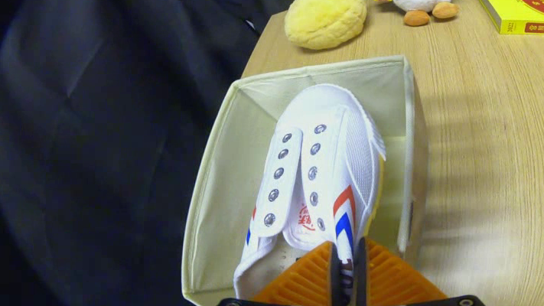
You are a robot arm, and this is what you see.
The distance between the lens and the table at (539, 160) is 0.18 m.
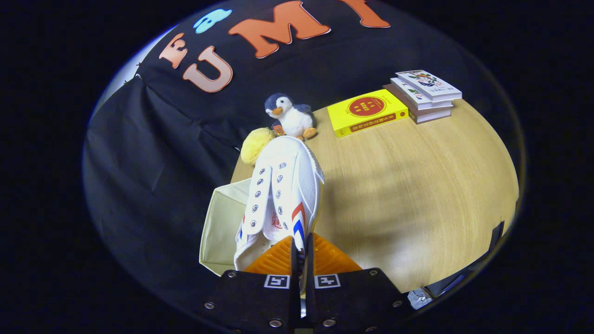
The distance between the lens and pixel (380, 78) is 0.50 m.
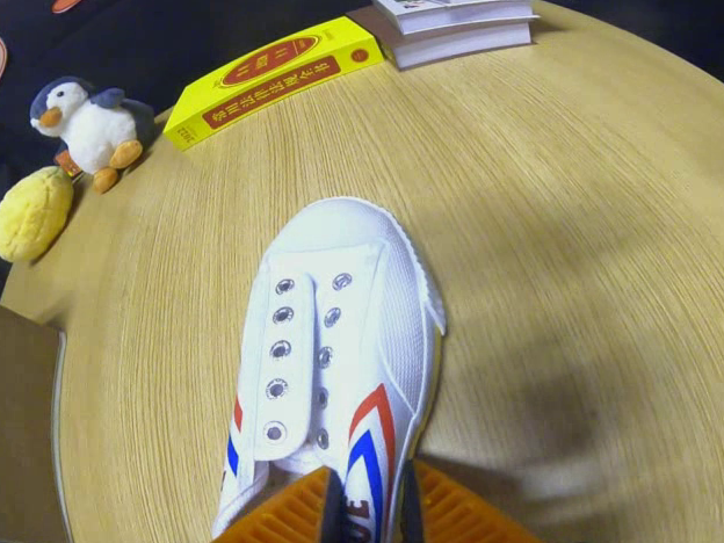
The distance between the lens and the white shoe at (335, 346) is 0.16 m.
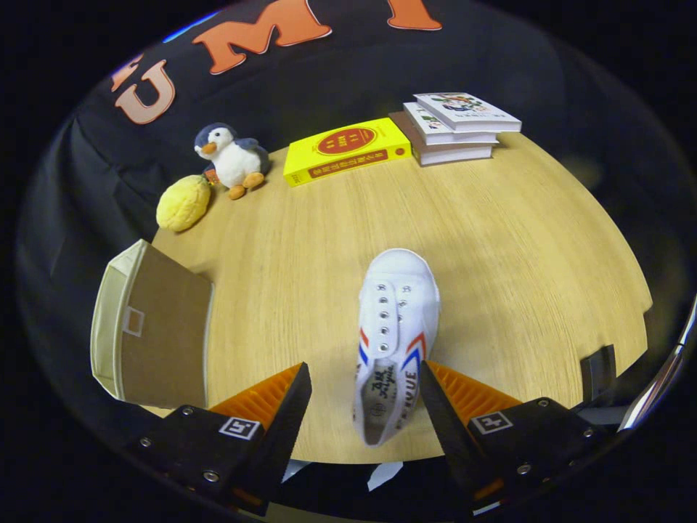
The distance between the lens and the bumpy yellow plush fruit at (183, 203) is 0.47 m.
